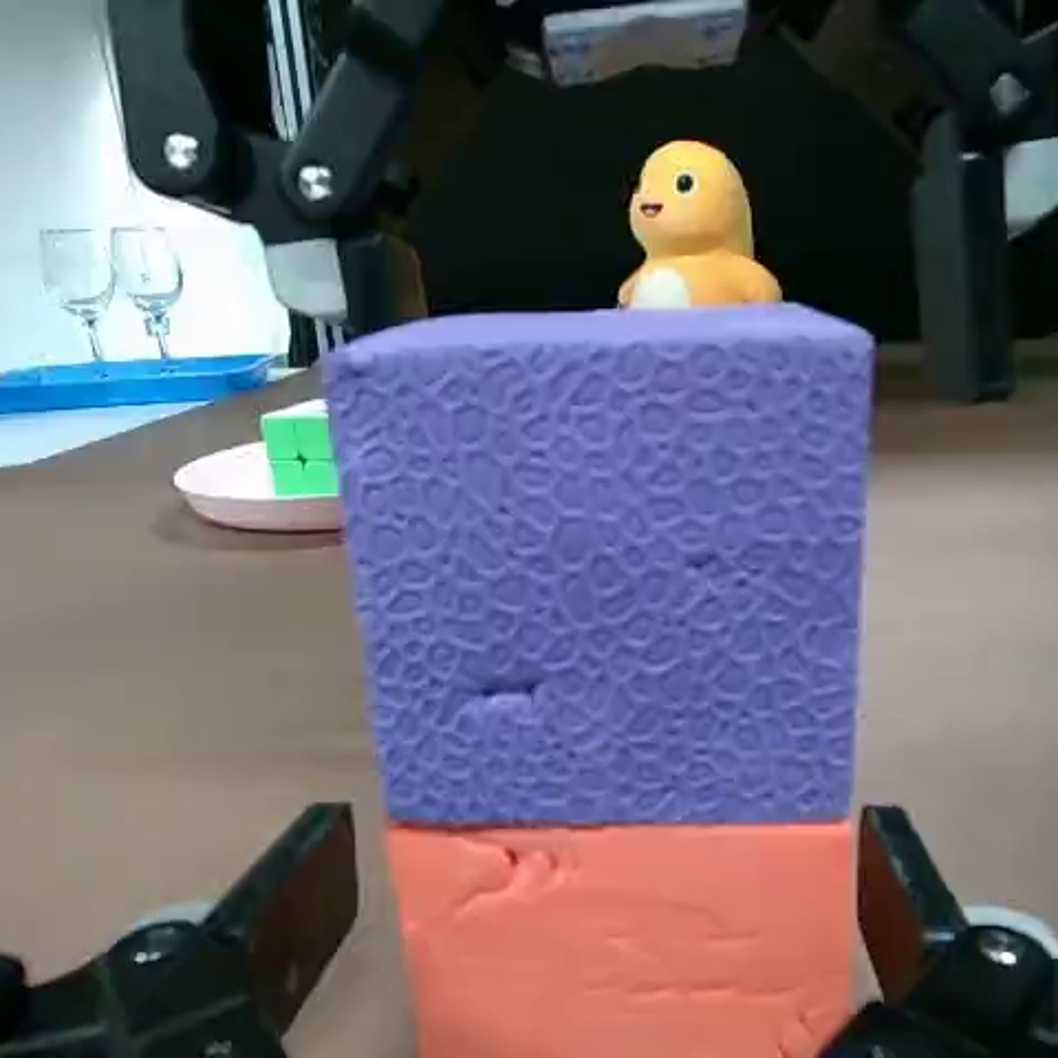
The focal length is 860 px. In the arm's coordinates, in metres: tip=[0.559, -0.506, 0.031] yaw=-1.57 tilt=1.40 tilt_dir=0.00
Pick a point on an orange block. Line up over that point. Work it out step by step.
Orange block: pixel (622, 937)
Where the gripper would land: (624, 960)
Error right in the picture ~ 0.005 m
Error up in the picture ~ -0.042 m (measured in the arm's xy plane; from this camera angle, the point appears above the landing spot)
Picture right, in the arm's axes = (cos(yaw), sin(yaw)) = (cos(-1.57), sin(-1.57)) = (0.001, -1.000)
Picture up, in the arm's axes = (-sin(yaw), cos(yaw)) = (1.000, 0.001)
Move = error right * picture right + error up * picture up = 0.005 * (0.001, -1.000) + (-0.042) * (1.000, 0.001) = (-0.042, -0.005) m
Goal = tip + move = (0.559, -0.506) + (-0.042, -0.005) = (0.517, -0.511) m
Length of the move = sqrt((-0.042)**2 + (-0.005)**2) = 0.042 m
Lined up already (within 0.02 m)? 0.042 >= 0.02, so no
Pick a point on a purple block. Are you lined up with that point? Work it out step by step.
Purple block: pixel (611, 565)
Where the gripper would land: (624, 960)
Error right in the picture ~ 0.007 m
Error up in the picture ~ -0.040 m (measured in the arm's xy plane; from this camera angle, the point appears above the landing spot)
Picture right, in the arm's axes = (cos(yaw), sin(yaw)) = (cos(-1.57), sin(-1.57)) = (0.001, -1.000)
Picture up, in the arm's axes = (-sin(yaw), cos(yaw)) = (1.000, 0.001)
Move = error right * picture right + error up * picture up = 0.007 * (0.001, -1.000) + (-0.040) * (1.000, 0.001) = (-0.040, -0.007) m
Goal = tip + move = (0.559, -0.506) + (-0.040, -0.007) = (0.519, -0.513) m
Length of the move = sqrt((-0.040)**2 + (-0.007)**2) = 0.041 m
Lined up (within 0.02 m)? 0.041 >= 0.02, so no
